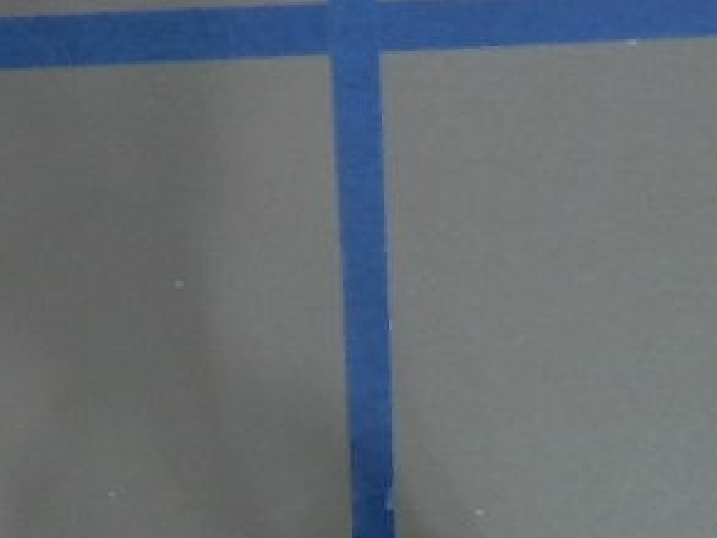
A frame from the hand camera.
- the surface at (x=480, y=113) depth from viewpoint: 24cm.
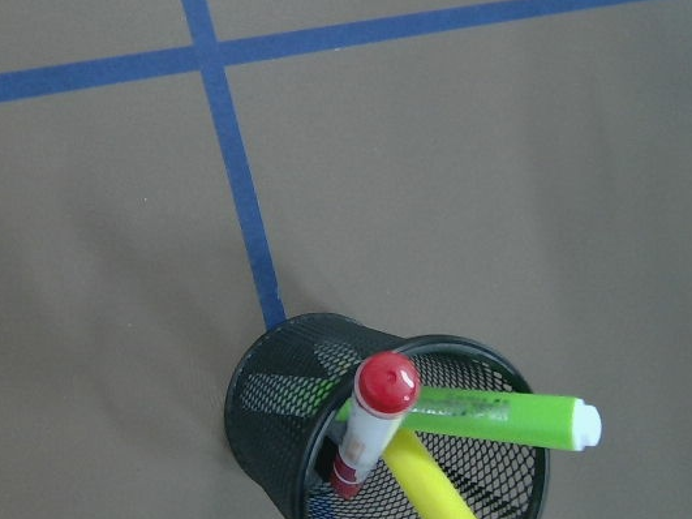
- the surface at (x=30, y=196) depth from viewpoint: 22cm.
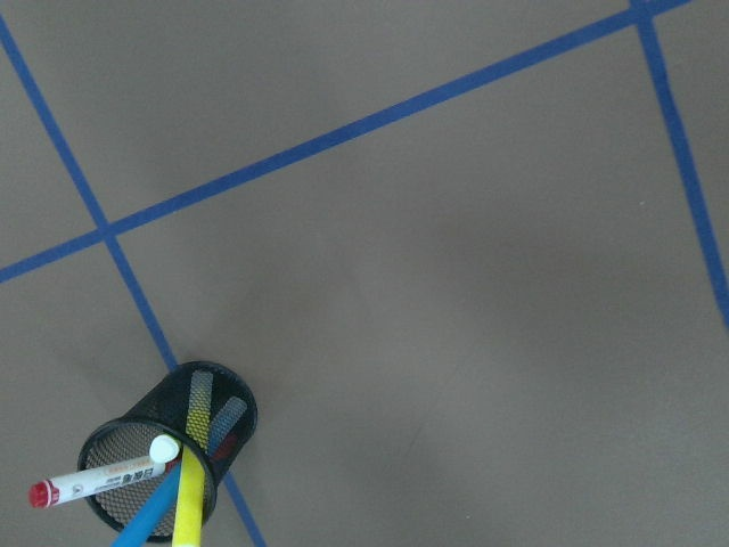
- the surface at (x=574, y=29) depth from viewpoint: 33cm.
